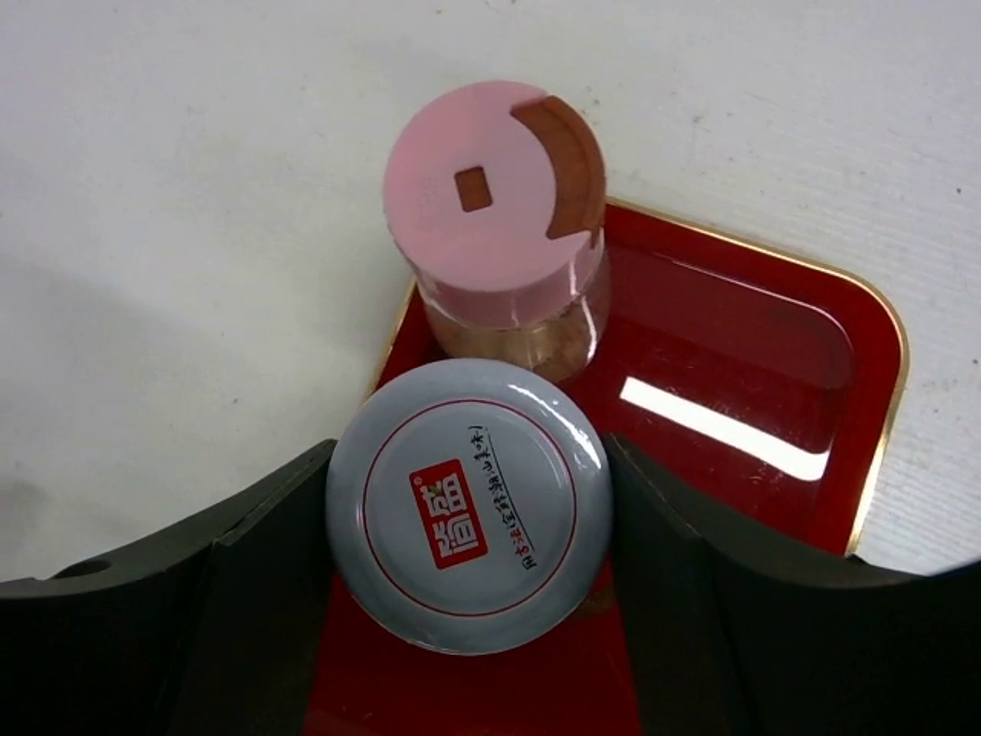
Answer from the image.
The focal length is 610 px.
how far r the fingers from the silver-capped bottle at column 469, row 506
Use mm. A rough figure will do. 31
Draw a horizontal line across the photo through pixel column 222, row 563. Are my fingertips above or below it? above
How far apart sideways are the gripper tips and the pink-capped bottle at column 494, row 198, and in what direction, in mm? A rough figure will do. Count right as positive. +5
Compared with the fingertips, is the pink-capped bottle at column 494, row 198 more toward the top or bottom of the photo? top
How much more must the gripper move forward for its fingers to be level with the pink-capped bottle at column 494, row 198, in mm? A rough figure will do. 24
